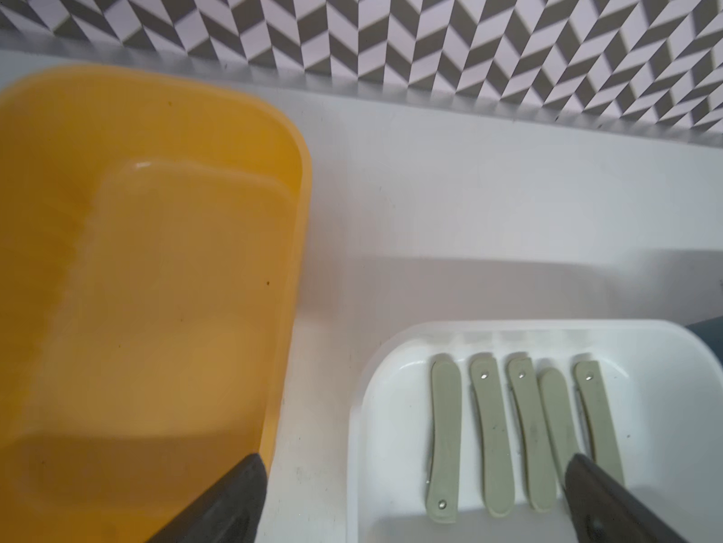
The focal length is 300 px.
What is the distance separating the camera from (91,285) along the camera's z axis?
229 millimetres

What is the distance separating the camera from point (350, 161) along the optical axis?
280 millimetres

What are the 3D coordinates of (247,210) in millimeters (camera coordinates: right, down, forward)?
(-84, -42, 247)

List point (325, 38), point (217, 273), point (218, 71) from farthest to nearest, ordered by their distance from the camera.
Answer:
point (218, 71)
point (325, 38)
point (217, 273)

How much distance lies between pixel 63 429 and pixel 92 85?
0.622ft

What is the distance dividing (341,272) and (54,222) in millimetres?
183

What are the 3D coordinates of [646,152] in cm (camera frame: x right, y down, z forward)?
(31.6, -12.5, 30.5)

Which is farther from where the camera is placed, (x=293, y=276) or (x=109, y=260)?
(x=109, y=260)

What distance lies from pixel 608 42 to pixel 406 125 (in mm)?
191

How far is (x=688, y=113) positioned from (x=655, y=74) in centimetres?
8.2

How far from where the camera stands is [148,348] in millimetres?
218

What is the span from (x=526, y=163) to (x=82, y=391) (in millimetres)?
387

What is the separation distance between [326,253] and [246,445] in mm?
135

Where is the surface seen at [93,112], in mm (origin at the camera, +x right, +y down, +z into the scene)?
(-161, -90, 216)

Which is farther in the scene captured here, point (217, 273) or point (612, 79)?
point (612, 79)

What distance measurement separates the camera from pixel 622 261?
259 mm

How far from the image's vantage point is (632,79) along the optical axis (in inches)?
11.06

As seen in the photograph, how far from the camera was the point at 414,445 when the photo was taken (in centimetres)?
20.7

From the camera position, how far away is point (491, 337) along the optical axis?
195 mm

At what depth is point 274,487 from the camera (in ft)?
0.650

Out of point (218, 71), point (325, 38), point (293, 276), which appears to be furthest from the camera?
point (218, 71)

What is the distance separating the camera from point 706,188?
0.966ft
